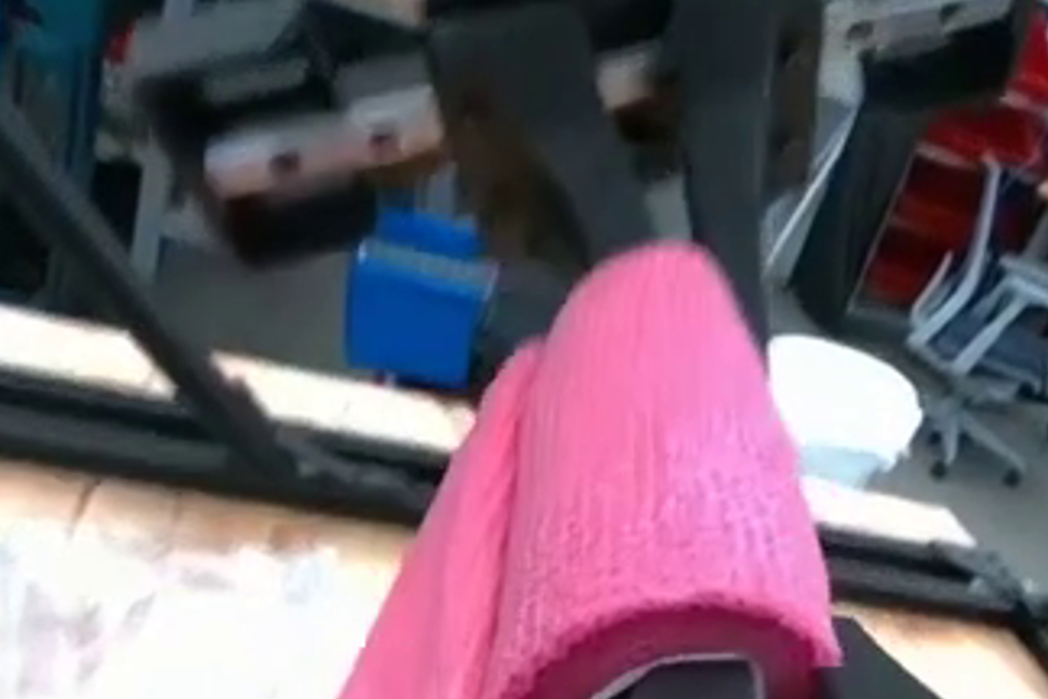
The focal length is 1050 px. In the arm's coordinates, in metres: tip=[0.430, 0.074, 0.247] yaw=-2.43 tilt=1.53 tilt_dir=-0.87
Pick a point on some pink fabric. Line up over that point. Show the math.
Pink fabric: pixel (616, 551)
Where the gripper would land: (776, 657)
Gap right in the picture ≈ -0.020 m
Gap up in the picture ≈ -0.011 m (measured in the arm's xy plane; from this camera angle, the point appears above the landing spot)
Picture right, in the arm's axes = (cos(yaw), sin(yaw)) = (cos(-2.43), sin(-2.43)) = (-0.757, -0.653)
Picture up, in the arm's axes = (-sin(yaw), cos(yaw)) = (0.653, -0.757)
Move = gap right * picture right + gap up * picture up = -0.020 * (-0.757, -0.653) + (-0.011) * (0.653, -0.757) = (0.008, 0.021) m
Target = tip + move = (0.430, 0.074) + (0.008, 0.021) = (0.438, 0.095) m
Distance to move = sqrt(0.008^2 + 0.021^2) = 0.022 m
Lined up before moving (within 0.02 m)? 0.022 >= 0.02, so no
